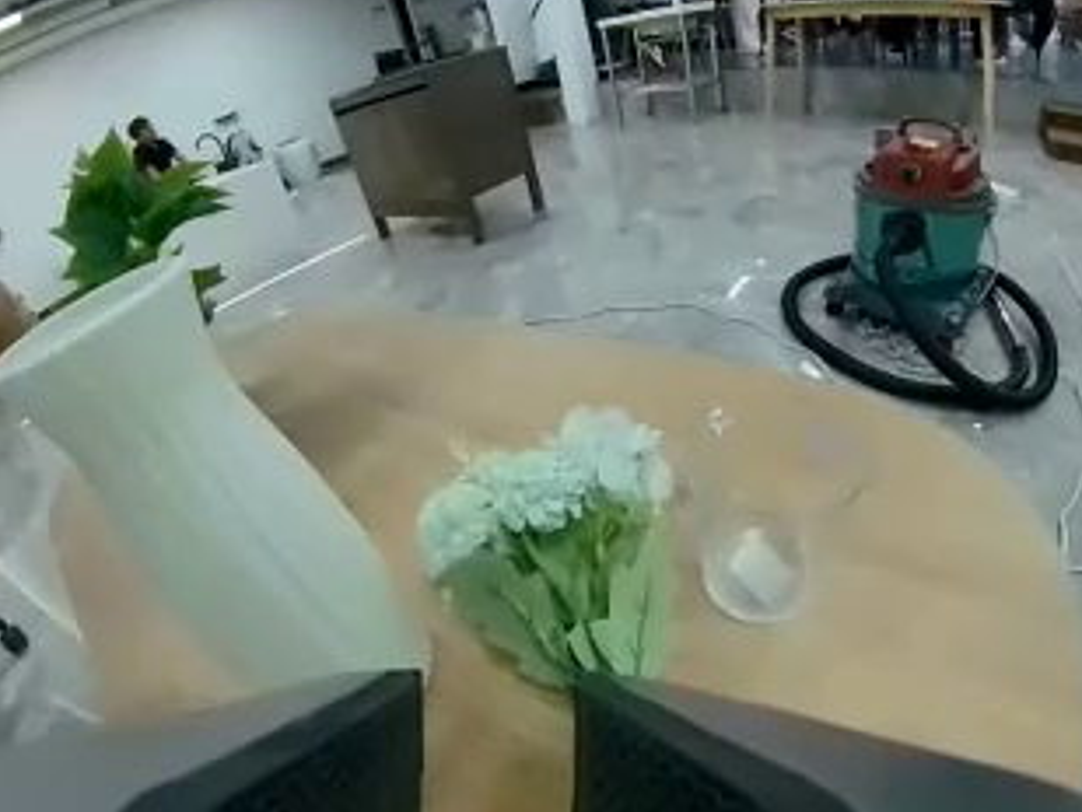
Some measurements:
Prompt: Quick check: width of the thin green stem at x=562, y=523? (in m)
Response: 0.11

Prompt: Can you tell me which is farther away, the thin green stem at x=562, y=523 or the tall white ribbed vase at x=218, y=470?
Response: thin green stem

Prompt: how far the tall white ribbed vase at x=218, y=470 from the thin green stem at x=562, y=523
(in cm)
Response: 14

